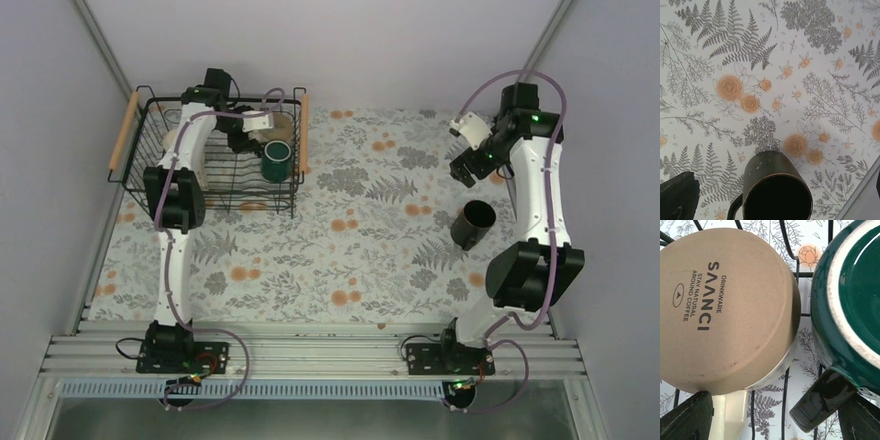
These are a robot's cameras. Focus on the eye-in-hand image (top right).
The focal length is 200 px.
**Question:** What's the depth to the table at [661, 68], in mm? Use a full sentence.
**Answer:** The z-distance from the camera to the table at [661, 68] is 311 millimetres.

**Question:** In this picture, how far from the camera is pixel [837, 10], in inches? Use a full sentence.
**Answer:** Measured from the camera, pixel [837, 10] is 13.2 inches away.

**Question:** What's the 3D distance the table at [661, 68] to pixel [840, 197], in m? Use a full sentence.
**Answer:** Going straight from the table at [661, 68] to pixel [840, 197] covers 0.372 metres.

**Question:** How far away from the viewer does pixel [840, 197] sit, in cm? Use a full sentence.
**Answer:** The distance from the camera to pixel [840, 197] is 35.2 centimetres.

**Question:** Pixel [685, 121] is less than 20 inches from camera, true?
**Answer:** Yes

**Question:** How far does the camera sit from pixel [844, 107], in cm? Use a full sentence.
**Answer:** In this image, the depth of pixel [844, 107] is roughly 34.5 centimetres.

